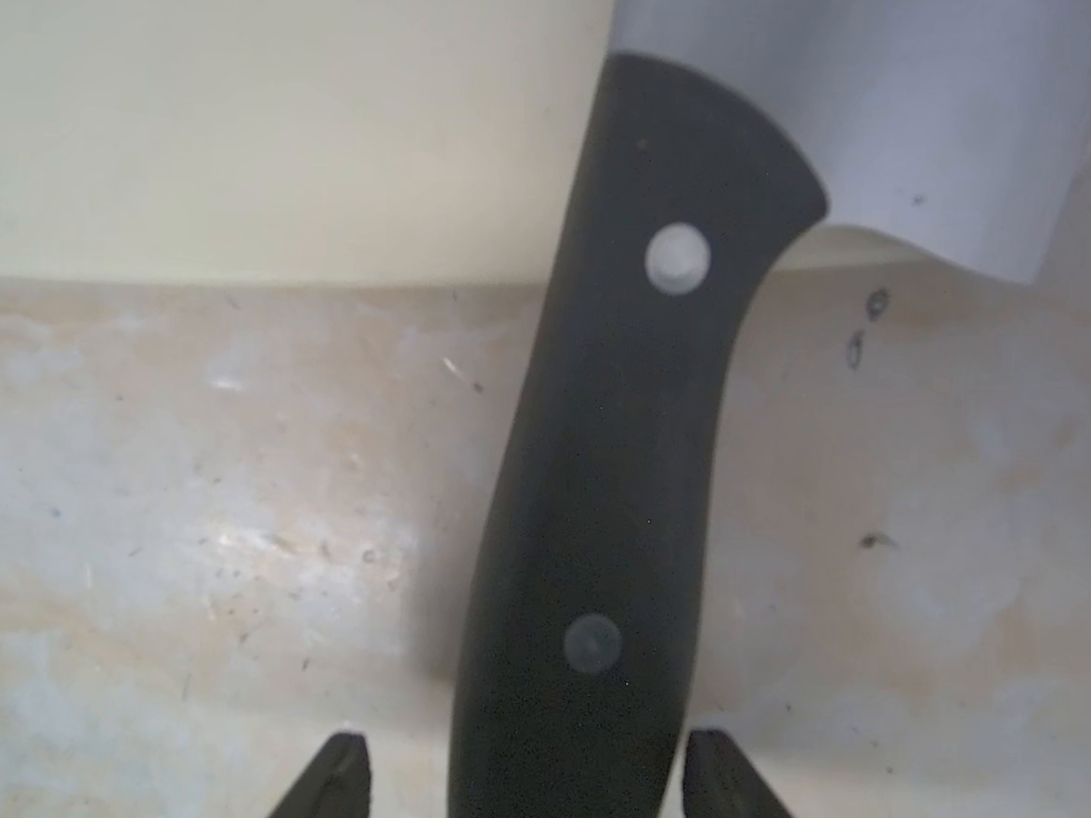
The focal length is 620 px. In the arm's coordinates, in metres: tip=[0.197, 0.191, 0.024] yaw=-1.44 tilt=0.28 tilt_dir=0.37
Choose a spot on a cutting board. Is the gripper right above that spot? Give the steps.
Cutting board: at (125, 36)
Where the gripper would land: (530, 730)
Gap right in the image ≈ -0.057 m
Gap up in the image ≈ 0.093 m
Image right, in the arm's axes = (cos(yaw), sin(yaw)) = (cos(-1.44), sin(-1.44)) = (0.130, -0.991)
Image up, in the arm's axes = (-sin(yaw), cos(yaw)) = (0.991, 0.130)
Move = gap right × image right + gap up × image up = -0.057 × (0.130, -0.991) + 0.093 × (0.991, 0.130) = (0.085, 0.069) m
Goal = tip + move = (0.197, 0.191) + (0.085, 0.069) = (0.282, 0.260) m
Distance to move = √(0.085² + 0.069²) = 0.109 m
Lined up (within 0.02 m)? 0.109 ≥ 0.02, so no
